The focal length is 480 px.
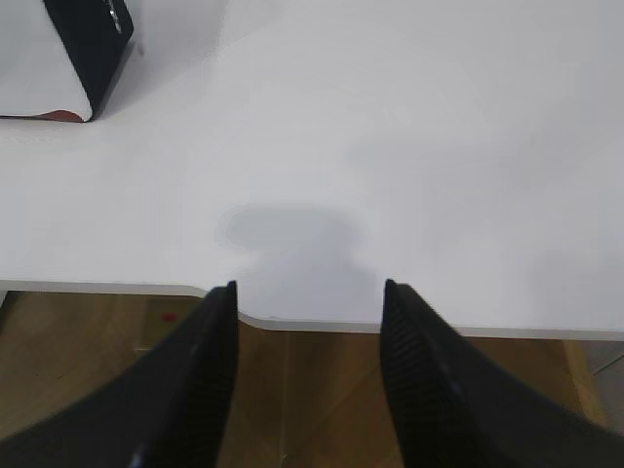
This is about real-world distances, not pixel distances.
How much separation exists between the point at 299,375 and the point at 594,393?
65.3 centimetres

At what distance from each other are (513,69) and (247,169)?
11.09 inches

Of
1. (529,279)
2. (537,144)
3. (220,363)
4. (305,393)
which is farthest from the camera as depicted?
(305,393)

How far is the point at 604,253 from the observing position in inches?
13.87

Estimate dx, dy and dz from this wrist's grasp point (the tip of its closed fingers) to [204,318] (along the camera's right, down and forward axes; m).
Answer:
(-0.021, -0.004, -0.023)

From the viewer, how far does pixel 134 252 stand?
1.152ft

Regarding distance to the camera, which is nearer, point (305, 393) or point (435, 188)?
point (435, 188)

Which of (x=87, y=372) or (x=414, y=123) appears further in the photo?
(x=87, y=372)

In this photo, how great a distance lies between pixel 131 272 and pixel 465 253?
241 millimetres

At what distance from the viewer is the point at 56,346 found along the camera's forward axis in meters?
1.15

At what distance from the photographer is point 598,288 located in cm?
33.6

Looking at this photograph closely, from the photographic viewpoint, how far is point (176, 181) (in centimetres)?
38.9

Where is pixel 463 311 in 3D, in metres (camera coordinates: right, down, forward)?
(0.101, 0.065, 0.325)

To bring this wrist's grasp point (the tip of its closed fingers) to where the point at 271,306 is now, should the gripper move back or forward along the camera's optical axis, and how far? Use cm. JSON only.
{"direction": "forward", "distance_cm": 20.5}

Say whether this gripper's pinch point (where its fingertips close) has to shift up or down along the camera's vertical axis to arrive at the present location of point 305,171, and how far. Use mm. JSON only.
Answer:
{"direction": "up", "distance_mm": 63}

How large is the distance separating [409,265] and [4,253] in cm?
29.4

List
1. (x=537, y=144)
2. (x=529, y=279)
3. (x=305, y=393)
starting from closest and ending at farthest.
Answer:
(x=529, y=279) → (x=537, y=144) → (x=305, y=393)

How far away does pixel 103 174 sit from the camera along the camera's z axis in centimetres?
39.4

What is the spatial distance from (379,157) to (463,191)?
0.242 ft

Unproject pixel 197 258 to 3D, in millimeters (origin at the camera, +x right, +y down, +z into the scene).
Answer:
(-85, 31, 348)

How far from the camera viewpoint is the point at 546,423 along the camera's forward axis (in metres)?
0.07

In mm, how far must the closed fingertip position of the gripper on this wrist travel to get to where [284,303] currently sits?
210

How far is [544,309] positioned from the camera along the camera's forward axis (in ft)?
1.07

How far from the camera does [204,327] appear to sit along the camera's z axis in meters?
0.10

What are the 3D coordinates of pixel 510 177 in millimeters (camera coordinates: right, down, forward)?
(160, -31, 393)

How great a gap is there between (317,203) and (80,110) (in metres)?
0.22

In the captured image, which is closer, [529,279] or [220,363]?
[220,363]
